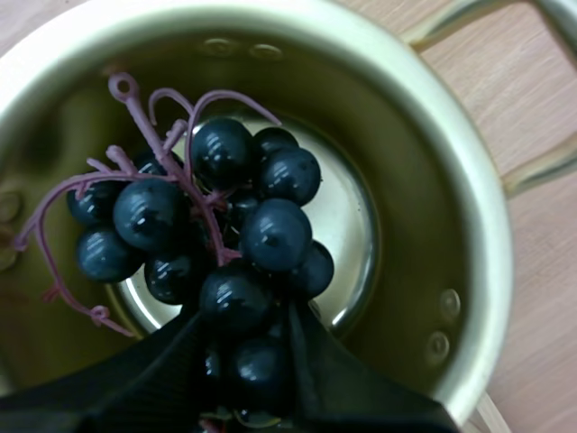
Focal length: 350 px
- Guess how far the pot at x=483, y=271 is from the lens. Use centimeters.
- 10 cm
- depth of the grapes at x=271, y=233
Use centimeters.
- 10 cm
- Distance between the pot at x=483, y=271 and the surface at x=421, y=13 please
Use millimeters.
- 120 mm
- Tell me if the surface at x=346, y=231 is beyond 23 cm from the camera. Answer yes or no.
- no
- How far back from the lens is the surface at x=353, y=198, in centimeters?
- 16 cm
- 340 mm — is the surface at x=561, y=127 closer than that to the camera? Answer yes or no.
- yes
